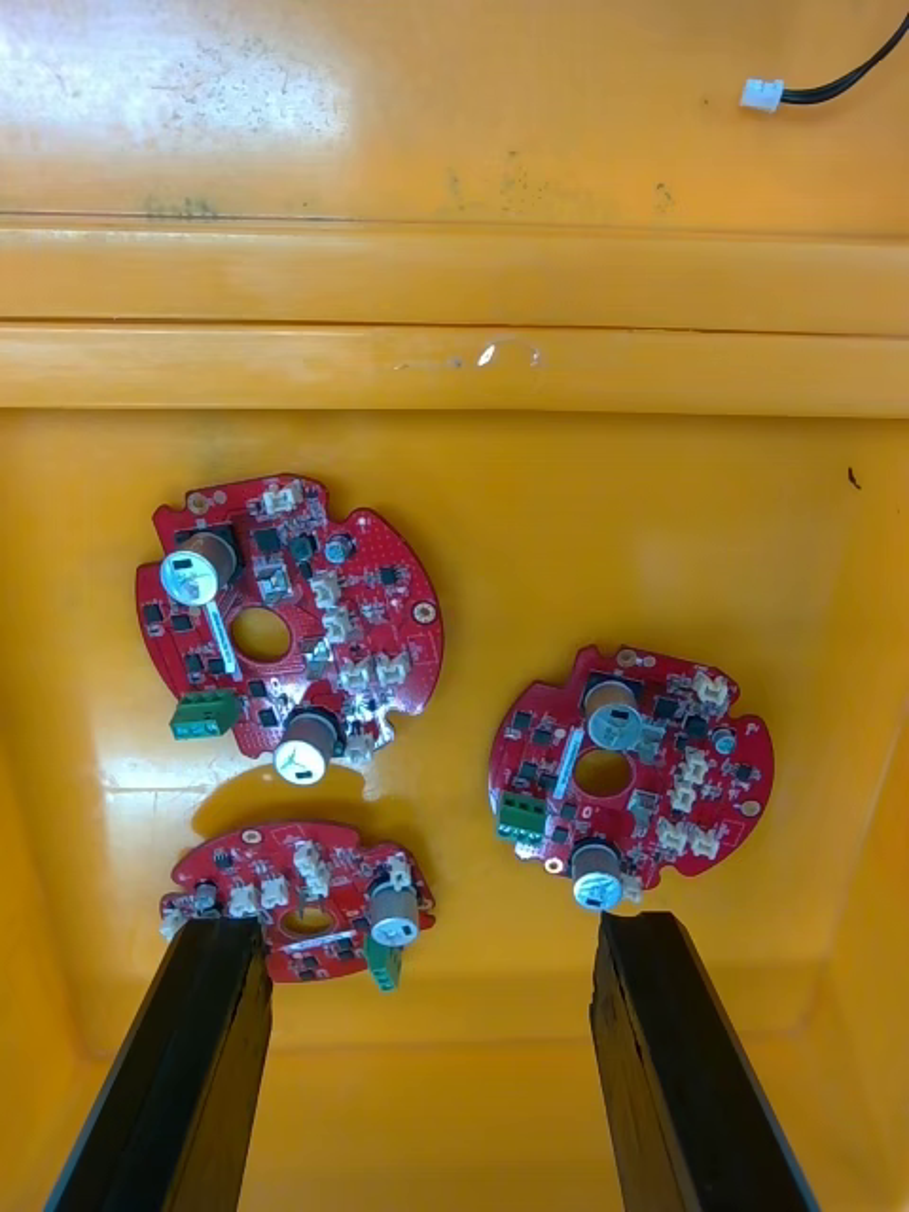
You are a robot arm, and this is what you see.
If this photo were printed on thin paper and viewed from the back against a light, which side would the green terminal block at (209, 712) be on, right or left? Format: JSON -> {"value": "right"}
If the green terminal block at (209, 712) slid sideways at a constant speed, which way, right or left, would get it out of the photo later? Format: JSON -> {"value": "right"}
